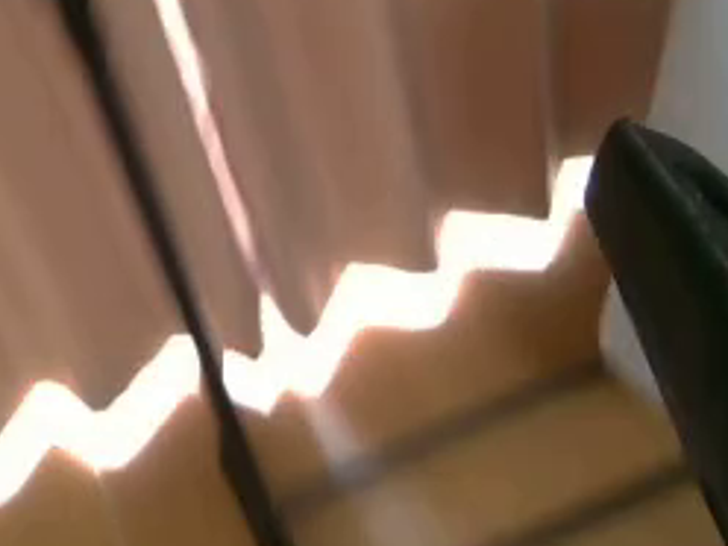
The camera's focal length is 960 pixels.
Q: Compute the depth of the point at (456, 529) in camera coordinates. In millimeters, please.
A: 1083 mm
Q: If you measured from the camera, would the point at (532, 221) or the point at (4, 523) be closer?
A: the point at (4, 523)
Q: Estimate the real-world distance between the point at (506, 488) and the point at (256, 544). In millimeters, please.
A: 281 mm
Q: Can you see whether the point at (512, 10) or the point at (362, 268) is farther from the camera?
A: the point at (362, 268)
